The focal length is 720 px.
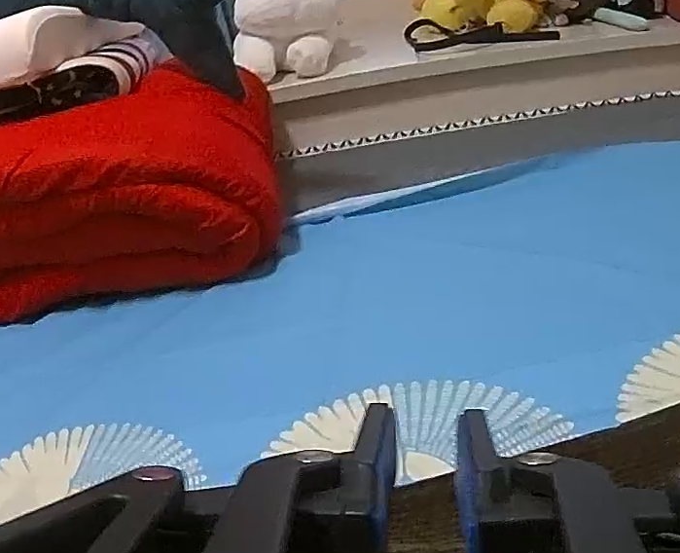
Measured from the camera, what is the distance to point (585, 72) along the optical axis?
1265 mm

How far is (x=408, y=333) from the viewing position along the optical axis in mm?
717

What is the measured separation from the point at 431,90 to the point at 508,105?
5.78 inches

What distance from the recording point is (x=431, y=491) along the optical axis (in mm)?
481

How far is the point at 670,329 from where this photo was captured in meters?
0.605

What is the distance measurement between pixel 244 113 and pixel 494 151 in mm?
408

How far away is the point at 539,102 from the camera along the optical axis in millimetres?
1292

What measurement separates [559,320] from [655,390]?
0.147m

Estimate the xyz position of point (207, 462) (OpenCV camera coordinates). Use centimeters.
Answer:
(-11.5, 15.7, 59.7)

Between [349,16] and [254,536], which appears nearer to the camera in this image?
[254,536]

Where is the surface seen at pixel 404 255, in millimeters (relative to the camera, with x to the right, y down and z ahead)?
(78, -25, 876)

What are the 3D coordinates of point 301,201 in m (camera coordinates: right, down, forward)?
(-0.061, -0.117, 1.123)

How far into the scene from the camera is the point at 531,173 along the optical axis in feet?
3.353

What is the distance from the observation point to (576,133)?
1.153 meters

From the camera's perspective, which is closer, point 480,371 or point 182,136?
point 480,371

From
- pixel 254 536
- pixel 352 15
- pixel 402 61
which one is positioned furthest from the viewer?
pixel 352 15

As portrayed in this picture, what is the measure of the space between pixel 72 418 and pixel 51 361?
5.61 inches

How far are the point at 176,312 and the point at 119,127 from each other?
0.248m

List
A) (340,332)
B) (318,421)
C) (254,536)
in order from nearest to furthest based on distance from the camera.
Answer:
(254,536) < (318,421) < (340,332)

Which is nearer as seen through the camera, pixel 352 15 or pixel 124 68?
pixel 124 68

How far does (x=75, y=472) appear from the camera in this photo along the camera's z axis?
61.6cm

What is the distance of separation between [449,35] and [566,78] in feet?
0.788

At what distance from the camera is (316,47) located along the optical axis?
1.337 m
